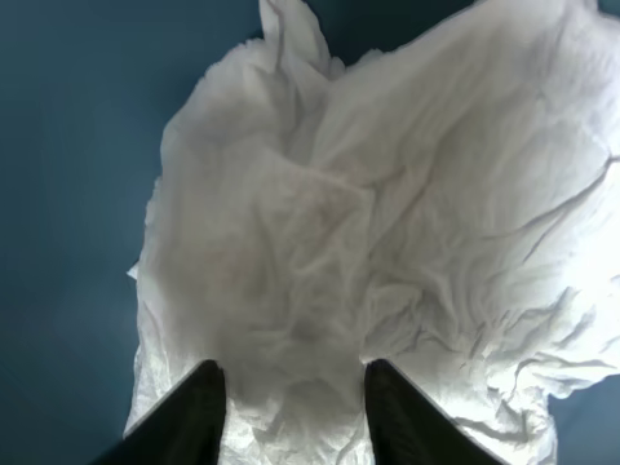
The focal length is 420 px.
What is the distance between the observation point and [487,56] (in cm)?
9.2

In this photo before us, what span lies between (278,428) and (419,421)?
41 mm

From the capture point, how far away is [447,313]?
99 mm

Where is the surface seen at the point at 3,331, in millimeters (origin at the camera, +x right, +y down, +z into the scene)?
(-68, 22, 89)

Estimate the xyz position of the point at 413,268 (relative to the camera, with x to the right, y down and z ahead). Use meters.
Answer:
(0.024, 0.008, 0.098)

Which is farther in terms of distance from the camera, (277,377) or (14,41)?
(277,377)

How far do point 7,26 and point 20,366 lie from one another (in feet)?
0.234

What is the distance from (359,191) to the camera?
9.5 centimetres

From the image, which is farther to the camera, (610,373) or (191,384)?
(610,373)

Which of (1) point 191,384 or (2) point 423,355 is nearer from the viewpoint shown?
(1) point 191,384

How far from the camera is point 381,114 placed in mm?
94

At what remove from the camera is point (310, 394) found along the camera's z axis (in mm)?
95

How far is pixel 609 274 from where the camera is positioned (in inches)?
3.93

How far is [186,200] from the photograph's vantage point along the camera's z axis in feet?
0.321

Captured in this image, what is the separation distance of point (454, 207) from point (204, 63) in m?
0.067

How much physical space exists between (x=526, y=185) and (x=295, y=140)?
5.2cm

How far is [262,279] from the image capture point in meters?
0.096

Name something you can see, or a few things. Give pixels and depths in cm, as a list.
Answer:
- crumpled white tissue (390, 220): 9.6 cm
- dark blue plate (17, 233): 8.8 cm
